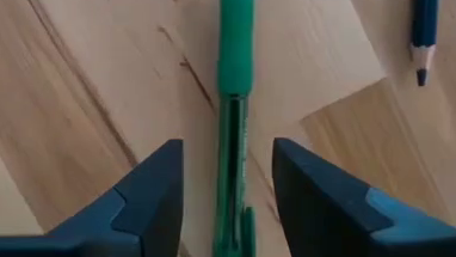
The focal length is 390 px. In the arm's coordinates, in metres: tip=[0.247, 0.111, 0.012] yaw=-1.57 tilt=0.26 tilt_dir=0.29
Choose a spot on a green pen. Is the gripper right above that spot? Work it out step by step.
Green pen: pixel (234, 218)
Going straight down, the gripper lands at: (232, 138)
Error right in the image ≈ 0.001 m
Error up in the image ≈ -0.027 m
Image right, in the arm's axes = (cos(yaw), sin(yaw)) = (cos(-1.57), sin(-1.57)) = (0.001, -1.000)
Image up, in the arm's axes = (-sin(yaw), cos(yaw)) = (1.000, 0.001)
Move = error right × image right + error up × image up = 0.001 × (0.001, -1.000) + (-0.027) × (1.000, 0.001) = (-0.027, -0.001) m
Target = tip + move = (0.247, 0.111) + (-0.027, -0.001) = (0.220, 0.110) m
Distance to move = √((-0.027)² + (-0.001)²) = 0.027 m
Lined up (within 0.02 m)? 0.027 ≥ 0.02, so no
